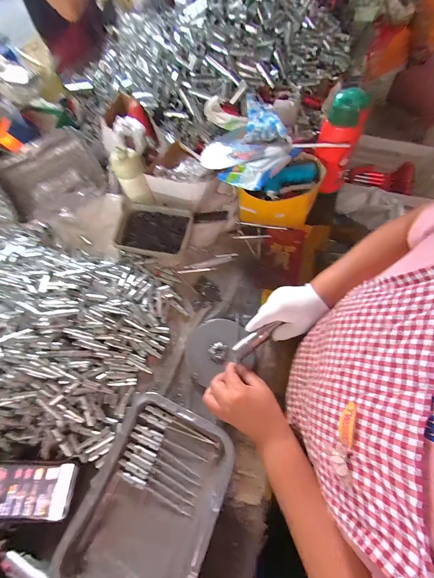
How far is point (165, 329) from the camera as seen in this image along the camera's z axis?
46.4 centimetres

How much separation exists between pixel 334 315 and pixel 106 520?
17.67 inches

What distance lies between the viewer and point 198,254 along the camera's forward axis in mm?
540

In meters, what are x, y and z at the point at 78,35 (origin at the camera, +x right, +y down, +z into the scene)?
(-0.589, -1.073, 0.948)

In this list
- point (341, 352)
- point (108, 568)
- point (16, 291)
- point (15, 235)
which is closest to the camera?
point (341, 352)

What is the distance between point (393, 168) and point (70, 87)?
151.3 cm

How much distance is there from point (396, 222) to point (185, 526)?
1.862 ft

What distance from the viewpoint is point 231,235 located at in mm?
555

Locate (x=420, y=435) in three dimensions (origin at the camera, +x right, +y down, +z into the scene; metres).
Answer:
(0.153, 0.111, 0.176)

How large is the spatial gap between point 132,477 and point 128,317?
0.261 metres

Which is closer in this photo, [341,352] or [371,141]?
[341,352]

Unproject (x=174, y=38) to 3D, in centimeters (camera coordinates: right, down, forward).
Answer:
(-12.2, -71.7, 64.3)

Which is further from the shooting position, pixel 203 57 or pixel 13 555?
pixel 203 57

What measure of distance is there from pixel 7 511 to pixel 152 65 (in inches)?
40.04

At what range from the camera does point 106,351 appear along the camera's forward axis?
0.432m

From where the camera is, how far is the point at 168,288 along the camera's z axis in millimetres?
486

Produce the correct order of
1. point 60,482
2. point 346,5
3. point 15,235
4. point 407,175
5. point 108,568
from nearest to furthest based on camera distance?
1. point 108,568
2. point 60,482
3. point 15,235
4. point 346,5
5. point 407,175

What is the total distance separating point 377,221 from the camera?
807 mm

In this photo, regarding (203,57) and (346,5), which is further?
(346,5)

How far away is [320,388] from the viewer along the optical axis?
277 millimetres

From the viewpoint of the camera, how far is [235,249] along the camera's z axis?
1.767 ft

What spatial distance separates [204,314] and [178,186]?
12.15 inches

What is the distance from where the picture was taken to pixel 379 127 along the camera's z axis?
116.0 centimetres
